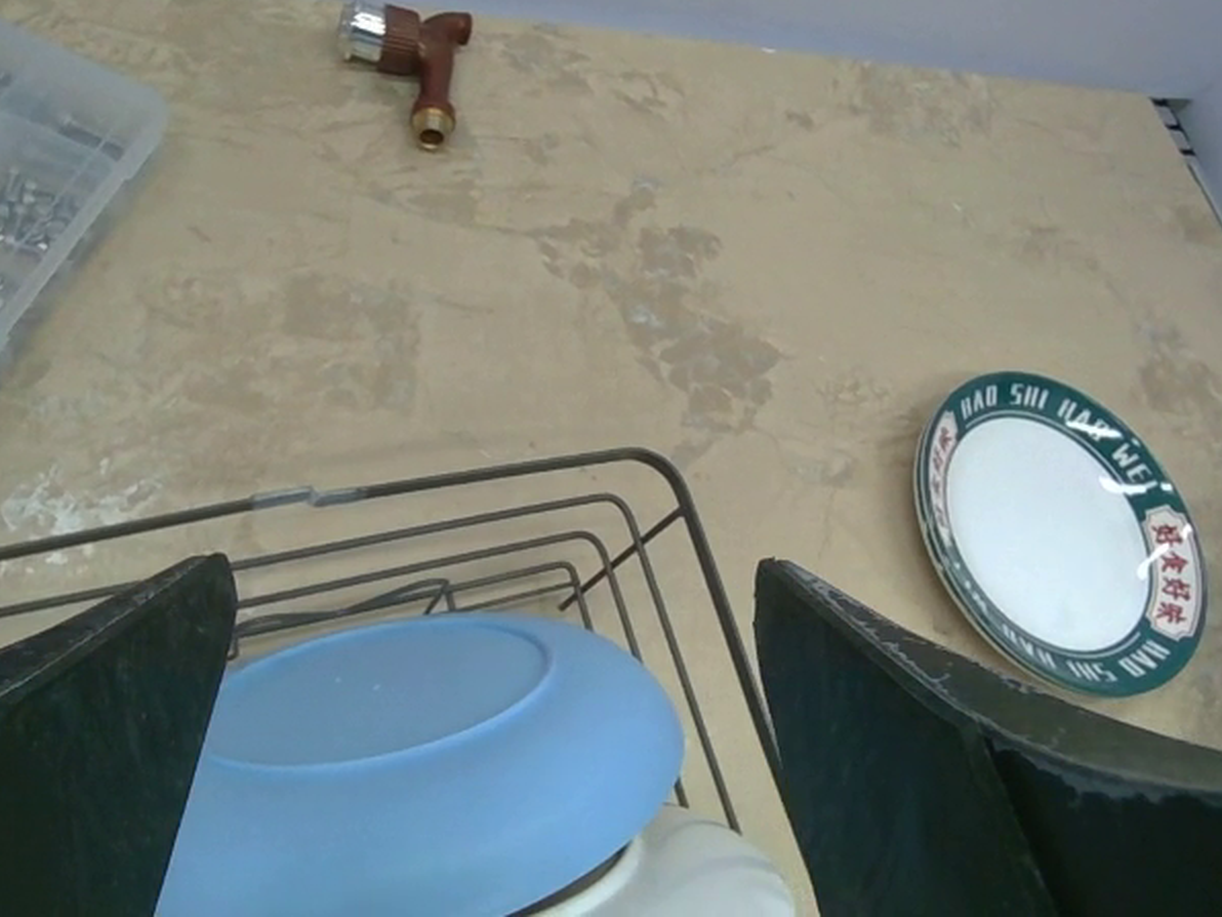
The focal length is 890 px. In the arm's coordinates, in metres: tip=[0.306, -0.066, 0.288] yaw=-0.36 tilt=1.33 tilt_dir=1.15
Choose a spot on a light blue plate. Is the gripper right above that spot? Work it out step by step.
Light blue plate: at (415, 755)
Where the gripper would land: (387, 713)
Error right in the image: about 0.007 m
Error up in the image: about -0.015 m
Image right, in the arm's axes = (cos(yaw), sin(yaw)) = (cos(-0.36), sin(-0.36)) = (0.936, -0.352)
Image up, in the arm's axes = (-sin(yaw), cos(yaw)) = (0.352, 0.936)
Move = error right * image right + error up * image up = 0.007 * (0.936, -0.352) + (-0.015) * (0.352, 0.936) = (0.001, -0.017) m
Target = tip + move = (0.306, -0.066) + (0.001, -0.017) = (0.307, -0.083) m
Length of the move = sqrt(0.001^2 + (-0.017)^2) = 0.017 m
Lined up (within 0.02 m)? 0.017 < 0.02, so yes
